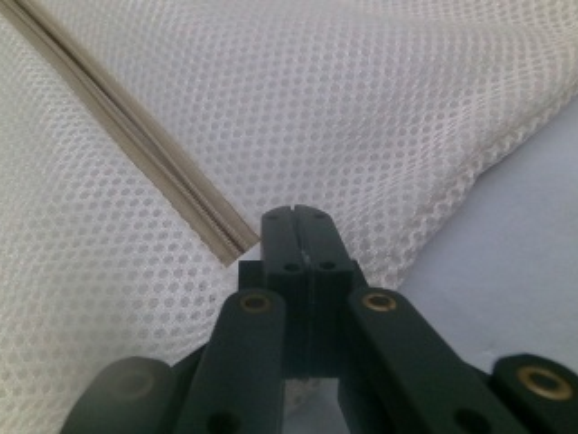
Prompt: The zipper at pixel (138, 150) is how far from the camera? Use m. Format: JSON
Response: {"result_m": 0.126}

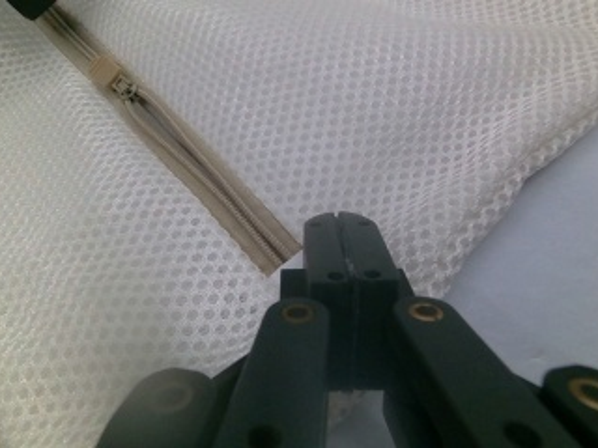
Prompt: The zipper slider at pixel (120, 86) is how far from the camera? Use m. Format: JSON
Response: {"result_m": 0.157}

